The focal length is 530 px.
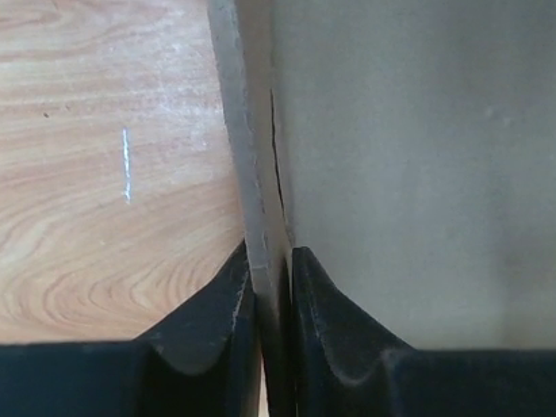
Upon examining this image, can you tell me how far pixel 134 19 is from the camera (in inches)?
5.40

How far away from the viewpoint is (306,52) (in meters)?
0.139

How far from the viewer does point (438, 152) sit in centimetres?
15.0

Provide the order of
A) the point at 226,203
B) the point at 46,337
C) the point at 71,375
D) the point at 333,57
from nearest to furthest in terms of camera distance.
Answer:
1. the point at 71,375
2. the point at 333,57
3. the point at 226,203
4. the point at 46,337

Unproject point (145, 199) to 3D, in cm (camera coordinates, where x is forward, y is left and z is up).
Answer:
(16.0, 4.0, 0.3)

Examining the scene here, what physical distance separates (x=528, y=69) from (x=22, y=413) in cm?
14.5

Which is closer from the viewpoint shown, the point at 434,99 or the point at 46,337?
the point at 434,99

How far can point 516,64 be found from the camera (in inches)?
5.48

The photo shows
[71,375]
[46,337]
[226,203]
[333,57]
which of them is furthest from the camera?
[46,337]

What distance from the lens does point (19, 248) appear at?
168 millimetres

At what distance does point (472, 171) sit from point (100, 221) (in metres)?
0.113

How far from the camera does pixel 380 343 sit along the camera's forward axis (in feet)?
0.267

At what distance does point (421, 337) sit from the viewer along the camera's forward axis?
0.179m

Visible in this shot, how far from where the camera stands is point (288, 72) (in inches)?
5.56

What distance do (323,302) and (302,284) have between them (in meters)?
0.011

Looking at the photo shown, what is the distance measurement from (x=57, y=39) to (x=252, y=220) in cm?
7.8

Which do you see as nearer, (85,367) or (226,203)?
(85,367)

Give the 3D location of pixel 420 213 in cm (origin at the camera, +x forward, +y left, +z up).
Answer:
(15.9, -4.3, -0.1)

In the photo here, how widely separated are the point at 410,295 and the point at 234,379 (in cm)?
11.1

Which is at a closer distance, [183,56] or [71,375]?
[71,375]

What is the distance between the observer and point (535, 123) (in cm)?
14.6

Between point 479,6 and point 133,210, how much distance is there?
113 mm

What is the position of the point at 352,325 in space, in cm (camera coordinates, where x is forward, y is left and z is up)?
(8.9, -1.2, -1.9)
